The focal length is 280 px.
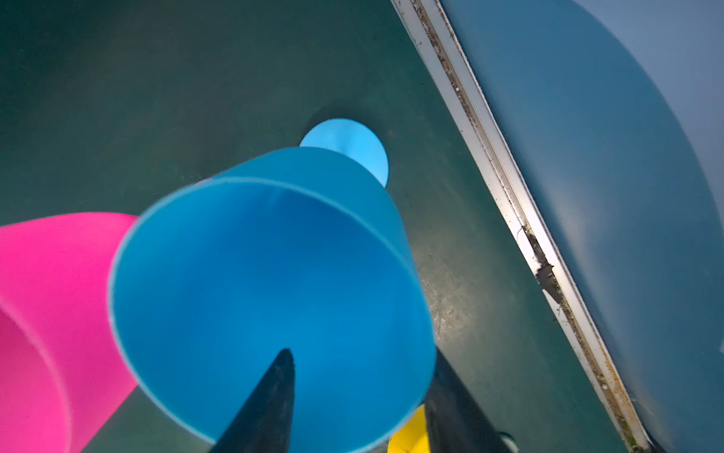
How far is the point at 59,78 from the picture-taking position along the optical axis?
20.4 centimetres

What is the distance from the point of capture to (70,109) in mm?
210

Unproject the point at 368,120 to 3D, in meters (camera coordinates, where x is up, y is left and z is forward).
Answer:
(0.079, -0.005, 0.214)

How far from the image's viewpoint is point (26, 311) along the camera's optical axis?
7.5cm

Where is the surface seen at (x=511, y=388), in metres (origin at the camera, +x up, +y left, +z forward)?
(-0.141, -0.139, 0.279)

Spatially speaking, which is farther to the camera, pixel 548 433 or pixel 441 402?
pixel 548 433

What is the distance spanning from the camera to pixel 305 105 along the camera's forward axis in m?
0.211

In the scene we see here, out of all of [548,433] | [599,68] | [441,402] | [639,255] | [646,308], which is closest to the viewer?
[441,402]

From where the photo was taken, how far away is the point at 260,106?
211 mm

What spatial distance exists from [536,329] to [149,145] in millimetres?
364

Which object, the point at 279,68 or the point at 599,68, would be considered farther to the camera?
the point at 279,68

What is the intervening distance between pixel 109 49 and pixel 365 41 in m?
0.198

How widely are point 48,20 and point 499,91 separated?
35.5 cm

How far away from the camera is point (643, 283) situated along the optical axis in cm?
21.0

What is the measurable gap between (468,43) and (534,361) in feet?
0.879

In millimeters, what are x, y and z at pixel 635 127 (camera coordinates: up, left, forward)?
(48, -141, 145)

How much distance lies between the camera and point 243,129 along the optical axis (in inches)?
8.48

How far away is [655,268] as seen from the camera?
0.635ft

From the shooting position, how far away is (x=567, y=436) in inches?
11.55

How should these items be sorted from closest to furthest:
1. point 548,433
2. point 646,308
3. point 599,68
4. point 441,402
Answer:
point 441,402 < point 599,68 < point 646,308 < point 548,433

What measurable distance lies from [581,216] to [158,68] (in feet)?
1.144

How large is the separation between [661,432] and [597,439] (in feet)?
0.284
